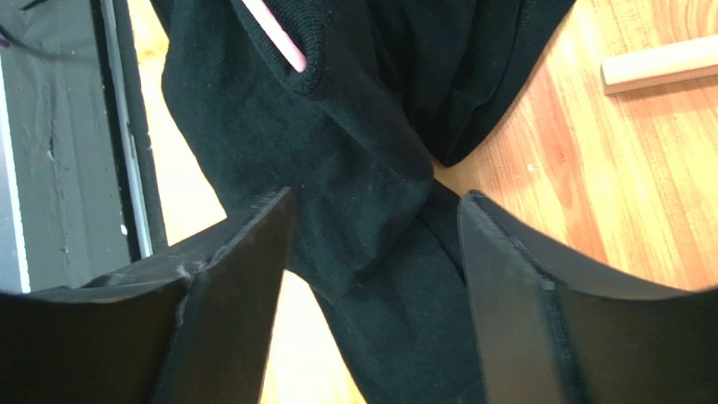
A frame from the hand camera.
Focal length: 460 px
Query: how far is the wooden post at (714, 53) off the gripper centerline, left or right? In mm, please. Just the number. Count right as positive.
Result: 135
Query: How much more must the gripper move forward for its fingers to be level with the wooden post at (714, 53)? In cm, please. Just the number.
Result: 6.1
